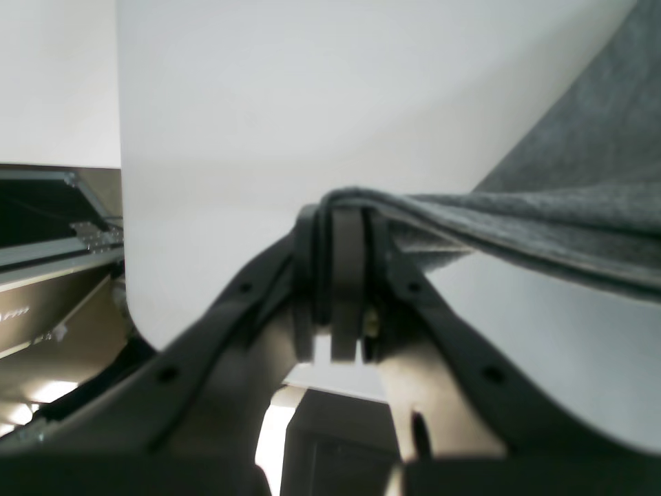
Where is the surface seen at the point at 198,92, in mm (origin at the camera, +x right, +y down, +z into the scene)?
(-89, -105, 255)

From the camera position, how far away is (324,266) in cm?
9.7

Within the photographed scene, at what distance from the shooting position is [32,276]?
3.063ft

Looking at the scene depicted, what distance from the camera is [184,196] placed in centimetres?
26.9

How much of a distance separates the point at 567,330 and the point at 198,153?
0.258 m

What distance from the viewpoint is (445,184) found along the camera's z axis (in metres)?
0.218

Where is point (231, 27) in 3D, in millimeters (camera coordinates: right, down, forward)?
(-64, -143, 244)

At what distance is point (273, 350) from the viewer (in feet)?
0.283

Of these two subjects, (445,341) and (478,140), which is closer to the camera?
(445,341)

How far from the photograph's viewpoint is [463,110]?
0.210 metres

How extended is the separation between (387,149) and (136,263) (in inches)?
8.09

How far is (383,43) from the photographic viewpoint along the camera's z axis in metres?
0.218

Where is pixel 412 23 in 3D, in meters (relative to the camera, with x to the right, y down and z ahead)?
(0.047, -0.127, 0.212)

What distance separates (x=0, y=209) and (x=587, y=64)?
1232mm

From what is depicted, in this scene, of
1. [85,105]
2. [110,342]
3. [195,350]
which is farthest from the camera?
[110,342]

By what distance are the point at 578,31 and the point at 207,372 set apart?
0.235m

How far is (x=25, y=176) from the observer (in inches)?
41.49

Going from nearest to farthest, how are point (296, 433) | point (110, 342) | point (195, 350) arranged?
point (195, 350) < point (296, 433) < point (110, 342)

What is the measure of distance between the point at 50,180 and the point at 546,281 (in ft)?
4.352

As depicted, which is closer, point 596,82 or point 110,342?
point 596,82

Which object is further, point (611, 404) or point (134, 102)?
point (134, 102)

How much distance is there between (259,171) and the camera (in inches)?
9.87

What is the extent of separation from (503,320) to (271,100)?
0.198m
